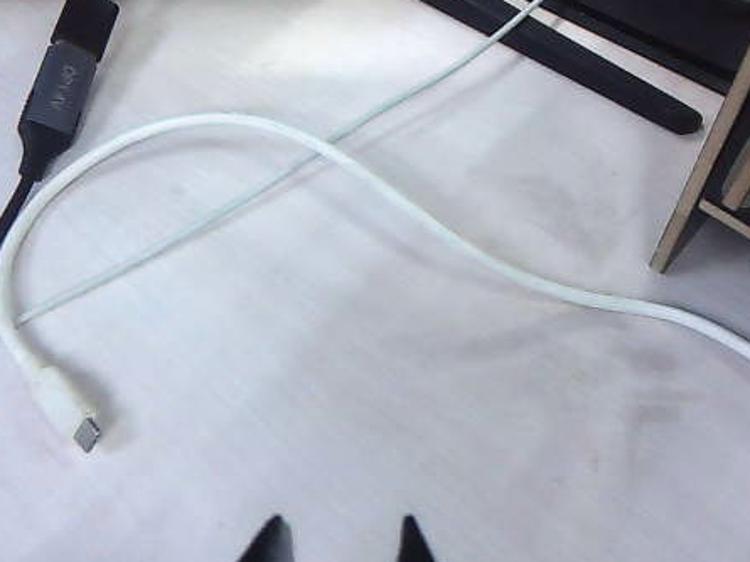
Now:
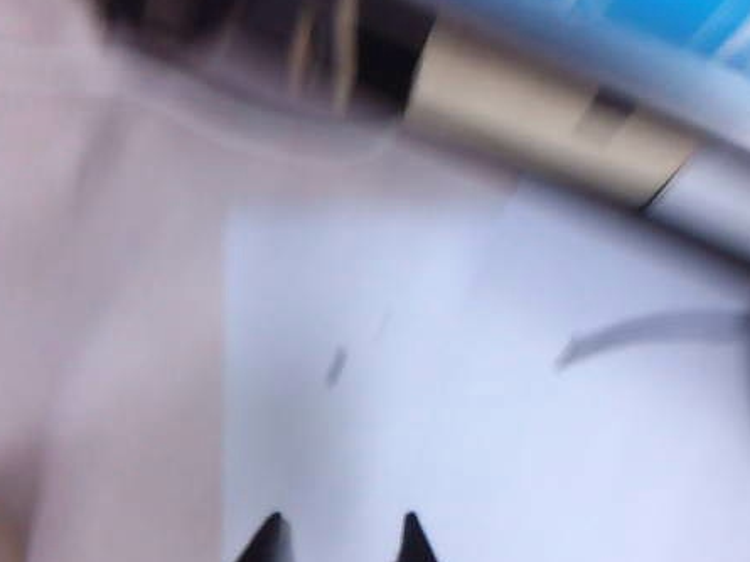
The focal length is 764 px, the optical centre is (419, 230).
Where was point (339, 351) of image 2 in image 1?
out of view
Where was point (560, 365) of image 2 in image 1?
out of view
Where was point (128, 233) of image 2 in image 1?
[692, 553]
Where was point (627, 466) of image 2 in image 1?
out of view
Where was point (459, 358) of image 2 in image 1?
out of view
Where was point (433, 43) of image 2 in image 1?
out of view
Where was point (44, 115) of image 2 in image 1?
[584, 377]
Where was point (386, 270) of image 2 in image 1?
out of view
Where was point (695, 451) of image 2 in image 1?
out of view
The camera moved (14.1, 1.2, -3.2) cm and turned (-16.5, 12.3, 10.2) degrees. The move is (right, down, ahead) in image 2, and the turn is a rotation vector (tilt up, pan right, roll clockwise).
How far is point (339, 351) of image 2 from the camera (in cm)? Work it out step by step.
In image 1: out of view, so can't triangulate
Estimated depth ~ 27.1 cm
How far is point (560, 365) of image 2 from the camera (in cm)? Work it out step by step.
In image 1: out of view, so can't triangulate
Estimated depth ~ 27.7 cm
